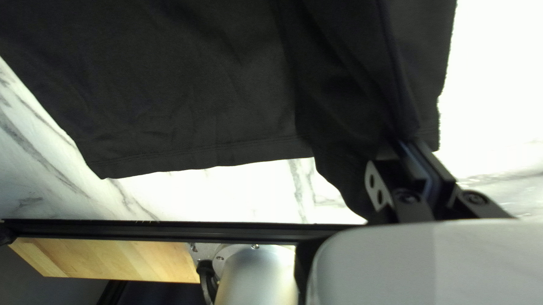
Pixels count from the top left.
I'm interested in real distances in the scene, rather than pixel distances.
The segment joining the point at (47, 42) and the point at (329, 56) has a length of 19.9cm.
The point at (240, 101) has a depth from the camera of 23.6cm.
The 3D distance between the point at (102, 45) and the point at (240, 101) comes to 10.4cm.
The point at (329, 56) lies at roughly 17.7cm from the camera.
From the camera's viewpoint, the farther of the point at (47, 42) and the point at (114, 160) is the point at (114, 160).
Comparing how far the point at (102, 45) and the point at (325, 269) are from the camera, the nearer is the point at (325, 269).
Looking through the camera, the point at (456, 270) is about 6.6cm away.
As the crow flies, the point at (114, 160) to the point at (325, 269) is 27.3cm.
